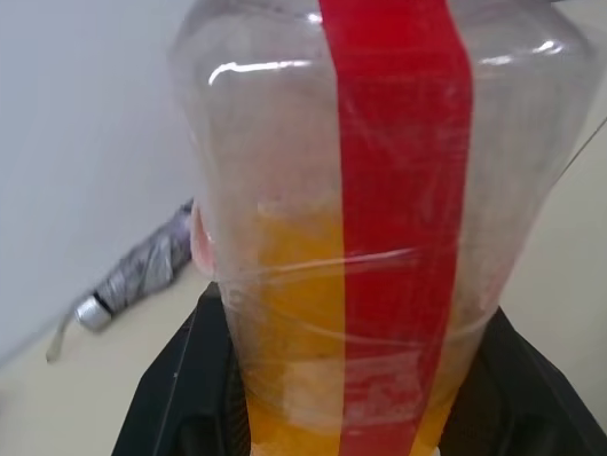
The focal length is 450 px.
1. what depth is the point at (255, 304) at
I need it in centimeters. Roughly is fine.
6 cm
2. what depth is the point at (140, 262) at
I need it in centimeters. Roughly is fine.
45 cm
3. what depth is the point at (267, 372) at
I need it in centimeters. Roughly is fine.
6 cm
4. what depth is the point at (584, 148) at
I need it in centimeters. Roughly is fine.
25 cm
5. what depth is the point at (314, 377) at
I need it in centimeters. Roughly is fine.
6 cm
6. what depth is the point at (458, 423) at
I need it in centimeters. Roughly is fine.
6 cm
